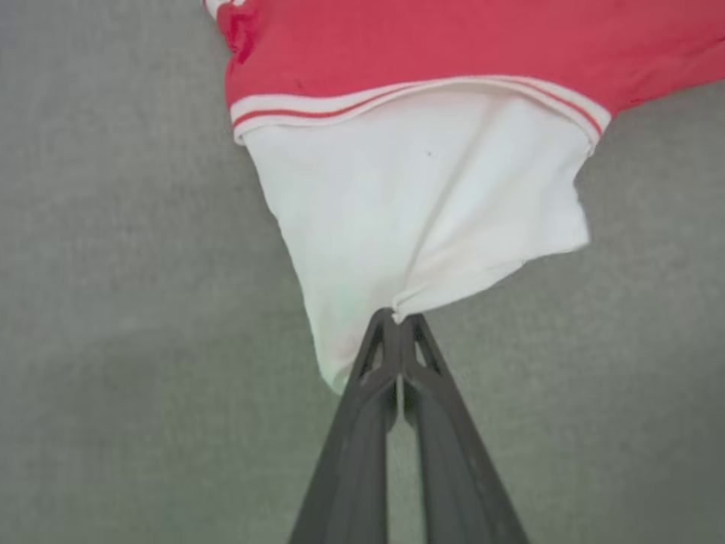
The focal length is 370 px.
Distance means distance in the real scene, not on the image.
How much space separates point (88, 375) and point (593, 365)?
0.768 ft

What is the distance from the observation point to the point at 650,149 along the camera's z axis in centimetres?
18.8

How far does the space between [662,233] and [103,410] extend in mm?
284

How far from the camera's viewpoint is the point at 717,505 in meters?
0.164

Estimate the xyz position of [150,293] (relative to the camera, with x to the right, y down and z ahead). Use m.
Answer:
(-0.097, 0.010, 0.179)

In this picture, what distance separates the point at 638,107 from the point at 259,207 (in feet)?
0.711

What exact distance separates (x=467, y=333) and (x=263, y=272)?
10.0cm

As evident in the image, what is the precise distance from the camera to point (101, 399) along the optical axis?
0.563 ft

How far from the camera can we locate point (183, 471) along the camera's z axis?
0.166 meters

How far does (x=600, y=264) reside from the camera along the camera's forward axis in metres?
0.178

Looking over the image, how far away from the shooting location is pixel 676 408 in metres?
0.169

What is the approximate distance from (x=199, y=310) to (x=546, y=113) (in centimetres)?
18.8

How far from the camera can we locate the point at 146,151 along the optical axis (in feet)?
0.640

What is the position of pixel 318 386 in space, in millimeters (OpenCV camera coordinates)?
(-20, 51, 170)

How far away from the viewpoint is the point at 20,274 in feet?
0.612

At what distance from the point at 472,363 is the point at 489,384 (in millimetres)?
13

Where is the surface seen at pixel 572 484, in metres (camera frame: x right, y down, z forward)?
(0.099, 0.102, 0.167)

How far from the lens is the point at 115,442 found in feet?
0.553
